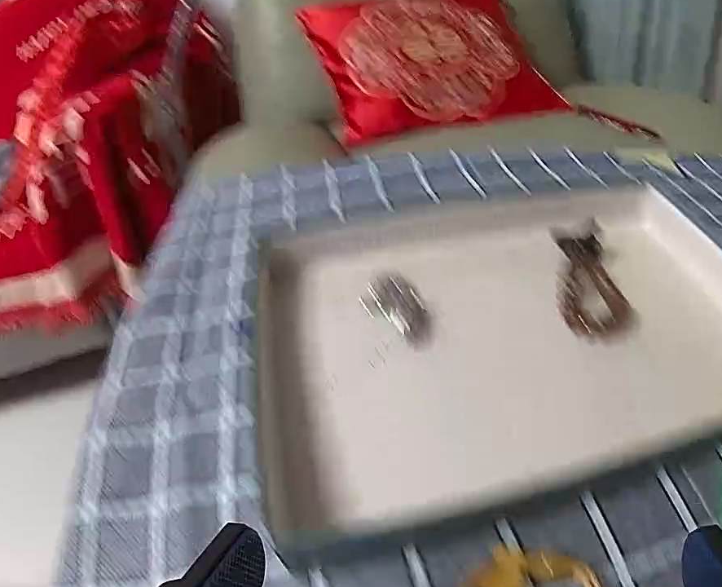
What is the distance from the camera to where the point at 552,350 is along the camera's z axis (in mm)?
250

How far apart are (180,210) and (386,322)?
26.5 centimetres

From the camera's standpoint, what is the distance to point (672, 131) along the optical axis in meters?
0.720

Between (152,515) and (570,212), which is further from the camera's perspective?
(570,212)

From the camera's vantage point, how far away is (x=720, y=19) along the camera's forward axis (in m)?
0.788

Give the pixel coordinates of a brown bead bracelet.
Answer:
(593, 299)

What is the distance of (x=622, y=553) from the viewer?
160 mm

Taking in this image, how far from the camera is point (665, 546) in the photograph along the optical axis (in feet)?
0.517

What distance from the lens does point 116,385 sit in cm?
27.6

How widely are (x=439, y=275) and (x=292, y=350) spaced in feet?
0.339

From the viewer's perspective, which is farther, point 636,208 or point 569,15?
point 569,15

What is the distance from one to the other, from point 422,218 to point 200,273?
165 millimetres

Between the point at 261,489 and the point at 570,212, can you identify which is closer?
the point at 261,489

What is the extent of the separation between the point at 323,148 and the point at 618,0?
0.845 meters

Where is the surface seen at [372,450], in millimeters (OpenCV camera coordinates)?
(4, 69, 217)

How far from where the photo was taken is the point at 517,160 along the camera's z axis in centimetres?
45.6

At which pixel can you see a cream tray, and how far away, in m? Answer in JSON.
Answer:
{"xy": [508, 397], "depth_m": 0.229}

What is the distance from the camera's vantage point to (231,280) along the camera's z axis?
0.348 m

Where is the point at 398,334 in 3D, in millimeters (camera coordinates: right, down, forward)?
(21, 22, 273)
